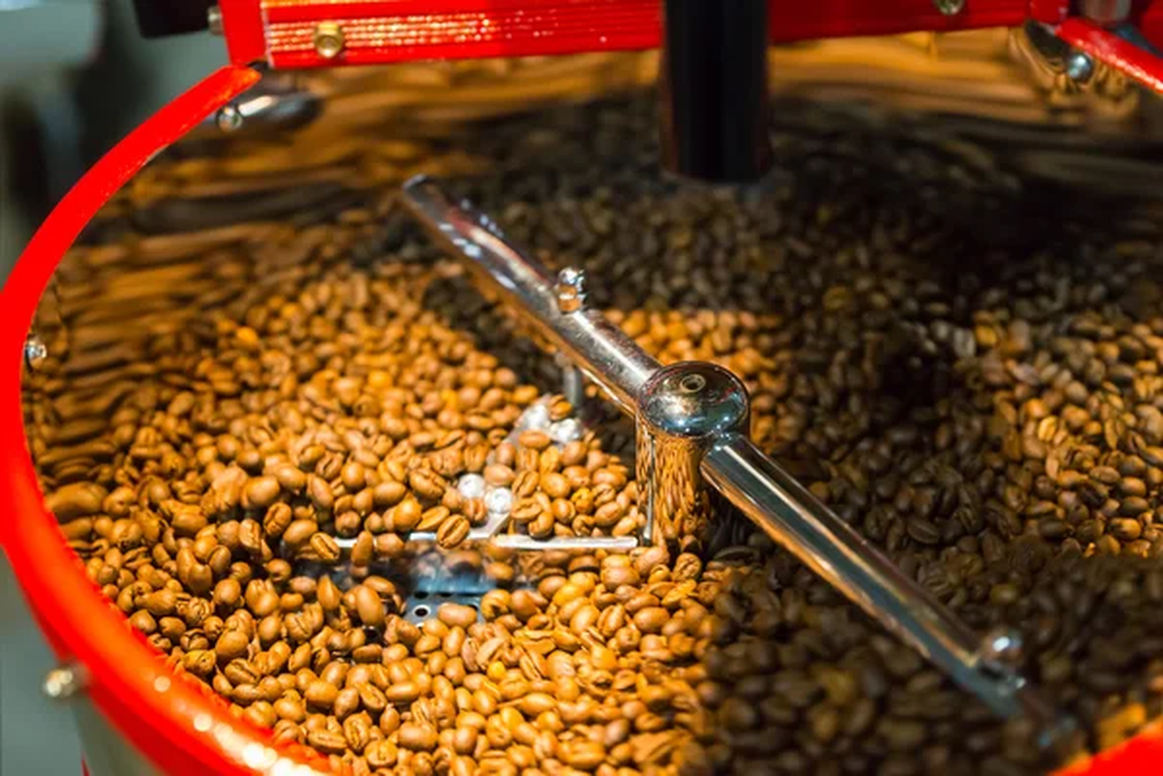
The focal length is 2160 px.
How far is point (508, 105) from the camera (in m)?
0.83
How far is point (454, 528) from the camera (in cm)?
71.8
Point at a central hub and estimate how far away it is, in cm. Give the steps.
Location: (683, 445)
Endpoints: (665, 542), (698, 361)
Size in pixels = sqrt((698 - 665)**2 + (542 - 361)**2) = 184 px
Actual size ~ 5.7 cm
Depth = focal length * actual size / size in pixels = 2160 * 5.7 / 184 = 66.9 cm
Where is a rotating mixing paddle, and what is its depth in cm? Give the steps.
Location: (718, 462)
Endpoints: (404, 200), (1061, 742)
Size in pixels = sqrt((1061 - 404)**2 + (742 - 200)**2) = 852 px
Actual size ~ 26.3 cm
Depth = focal length * actual size / size in pixels = 2160 * 26.3 / 852 = 66.7 cm
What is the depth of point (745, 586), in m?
0.67
